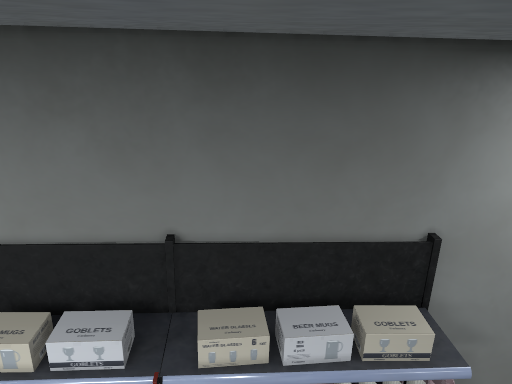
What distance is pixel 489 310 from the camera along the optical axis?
6.287 feet

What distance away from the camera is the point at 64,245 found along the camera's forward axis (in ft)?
5.24

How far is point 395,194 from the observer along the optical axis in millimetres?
1681

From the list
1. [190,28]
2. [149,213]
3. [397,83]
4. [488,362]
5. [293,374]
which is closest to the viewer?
[190,28]

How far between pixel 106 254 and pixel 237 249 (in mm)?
522

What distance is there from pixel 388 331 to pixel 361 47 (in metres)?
1.03

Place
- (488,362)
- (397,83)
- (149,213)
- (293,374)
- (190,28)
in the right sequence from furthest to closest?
1. (488,362)
2. (149,213)
3. (397,83)
4. (293,374)
5. (190,28)

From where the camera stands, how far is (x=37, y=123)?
148.9 centimetres

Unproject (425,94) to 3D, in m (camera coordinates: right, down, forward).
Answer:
(0.645, -0.371, 1.548)

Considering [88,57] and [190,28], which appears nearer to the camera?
[190,28]

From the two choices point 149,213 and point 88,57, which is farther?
point 149,213

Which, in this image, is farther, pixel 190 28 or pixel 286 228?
pixel 286 228

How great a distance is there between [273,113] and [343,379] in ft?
3.24

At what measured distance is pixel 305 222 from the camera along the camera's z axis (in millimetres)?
1697

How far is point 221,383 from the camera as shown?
1393mm

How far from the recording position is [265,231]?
1.70 m

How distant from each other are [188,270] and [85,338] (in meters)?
0.45

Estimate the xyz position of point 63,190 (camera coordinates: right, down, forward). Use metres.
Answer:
(-0.748, -0.006, 1.581)

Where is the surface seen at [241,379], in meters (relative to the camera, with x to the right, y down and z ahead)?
(-0.050, 0.645, 1.398)

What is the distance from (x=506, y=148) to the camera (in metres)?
1.65

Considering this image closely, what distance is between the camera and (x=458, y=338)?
196.1cm

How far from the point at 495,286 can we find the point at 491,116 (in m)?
0.80

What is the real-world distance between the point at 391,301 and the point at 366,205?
1.507 feet
